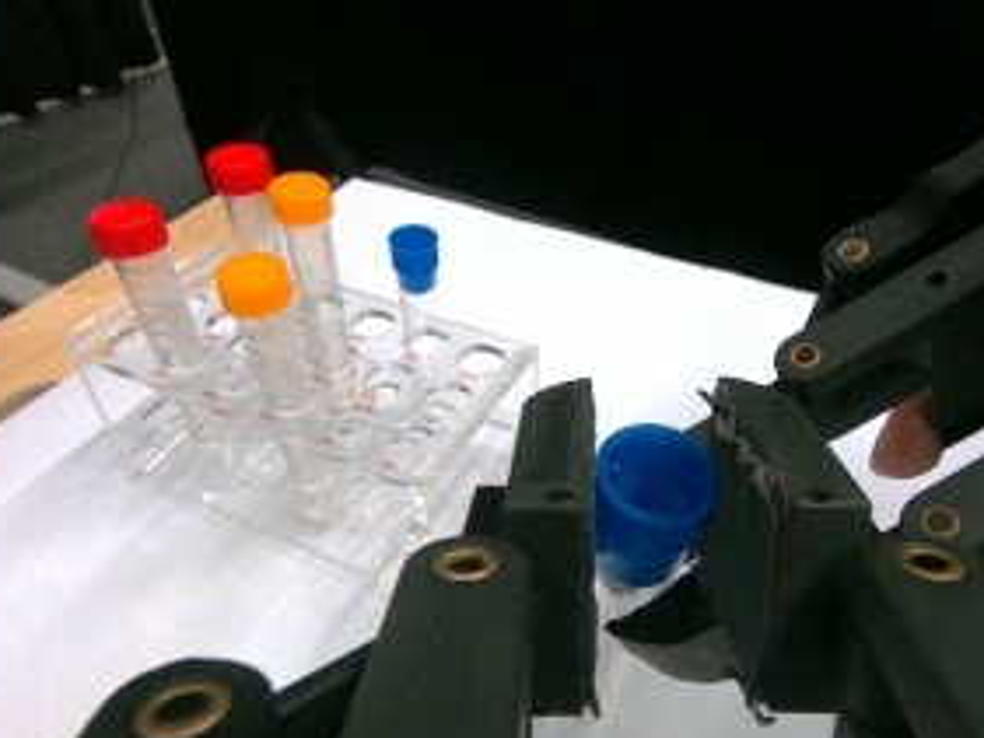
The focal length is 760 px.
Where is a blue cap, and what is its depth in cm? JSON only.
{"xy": [656, 470], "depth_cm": 10.0}
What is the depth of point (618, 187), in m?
1.041
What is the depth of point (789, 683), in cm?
8.0
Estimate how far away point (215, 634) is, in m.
0.272
